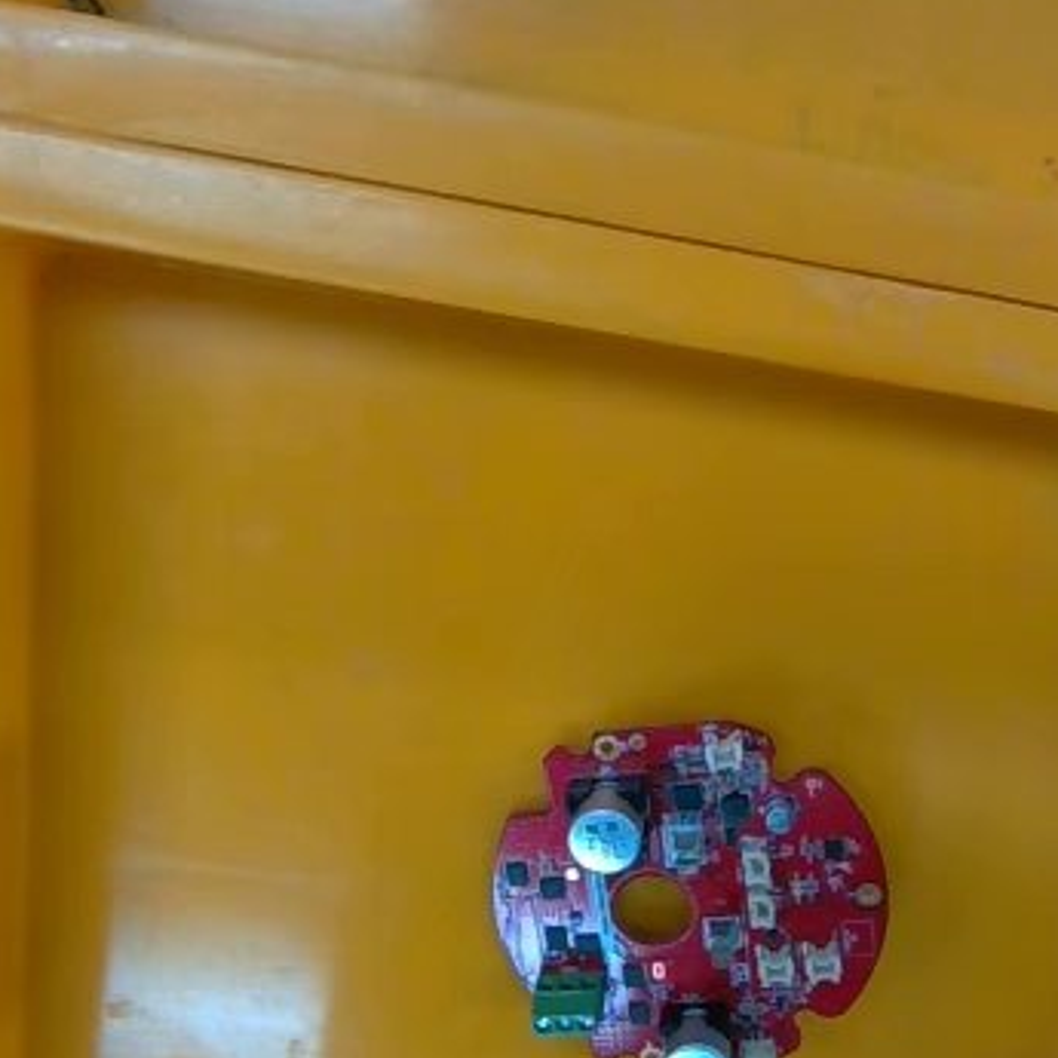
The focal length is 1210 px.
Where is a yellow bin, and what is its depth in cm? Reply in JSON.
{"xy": [995, 360], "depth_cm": 19.0}
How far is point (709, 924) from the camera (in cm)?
28.1
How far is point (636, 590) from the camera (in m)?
0.265
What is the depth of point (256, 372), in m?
0.246
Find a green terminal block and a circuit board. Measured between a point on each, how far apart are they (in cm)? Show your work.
Green terminal block: at (559, 998), depth ≈ 28.3 cm
Circuit board: at (780, 903), depth ≈ 27.7 cm
Difference across the image ≈ 5.6 cm
Depth difference = 28.3 − 27.7 = 0.6 cm
Total distance = √(difference across the image² + depth difference²) = √(5.6² + 0.6²) = 5.6 cm
